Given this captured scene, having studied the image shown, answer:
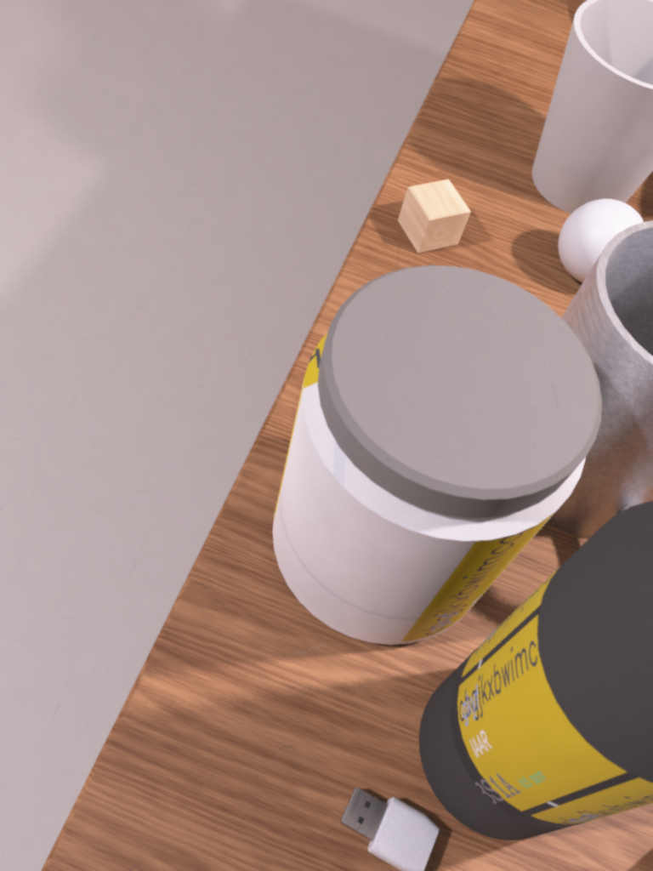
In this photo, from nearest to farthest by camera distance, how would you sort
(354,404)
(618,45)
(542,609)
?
(542,609) < (354,404) < (618,45)

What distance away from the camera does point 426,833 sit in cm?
26.4

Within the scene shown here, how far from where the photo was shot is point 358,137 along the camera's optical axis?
1.435 m

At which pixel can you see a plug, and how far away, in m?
[391,829], 0.263 m

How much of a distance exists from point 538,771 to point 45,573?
82.7 centimetres

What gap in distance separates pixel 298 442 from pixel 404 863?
14.0cm

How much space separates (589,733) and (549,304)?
27.5cm

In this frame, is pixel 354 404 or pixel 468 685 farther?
pixel 468 685

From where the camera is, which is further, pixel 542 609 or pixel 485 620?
pixel 485 620

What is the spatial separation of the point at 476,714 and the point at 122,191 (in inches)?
47.34

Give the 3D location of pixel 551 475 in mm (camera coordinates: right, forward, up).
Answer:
(59, 212, -10)

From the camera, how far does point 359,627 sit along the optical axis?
288 mm

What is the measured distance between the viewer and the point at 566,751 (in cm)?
19.0

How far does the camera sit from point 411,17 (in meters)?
1.661

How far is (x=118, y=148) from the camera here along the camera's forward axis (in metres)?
1.328

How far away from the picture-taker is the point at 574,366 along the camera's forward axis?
234 mm

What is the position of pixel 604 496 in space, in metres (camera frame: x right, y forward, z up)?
(0.108, 0.314, -0.024)

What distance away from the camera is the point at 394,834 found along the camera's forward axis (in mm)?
263
